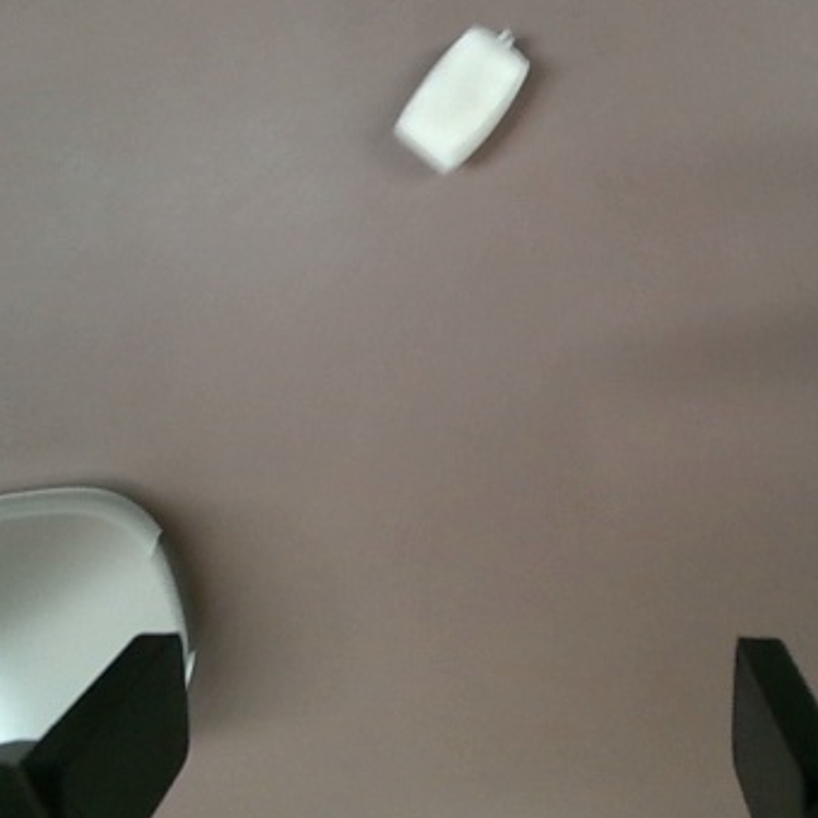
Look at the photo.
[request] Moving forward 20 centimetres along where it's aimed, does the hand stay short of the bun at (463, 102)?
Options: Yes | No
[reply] Yes
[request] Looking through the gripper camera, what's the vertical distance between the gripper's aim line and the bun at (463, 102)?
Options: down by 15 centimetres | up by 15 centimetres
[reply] up by 15 centimetres
